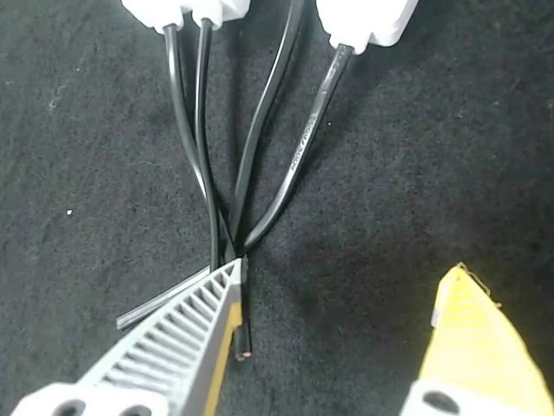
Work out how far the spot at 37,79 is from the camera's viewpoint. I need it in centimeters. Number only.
18.8
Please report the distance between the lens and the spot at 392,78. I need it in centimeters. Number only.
14.3
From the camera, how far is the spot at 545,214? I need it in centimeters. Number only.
12.6
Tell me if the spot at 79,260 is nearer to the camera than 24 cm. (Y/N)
Y
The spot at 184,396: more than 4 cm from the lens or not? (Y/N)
Y
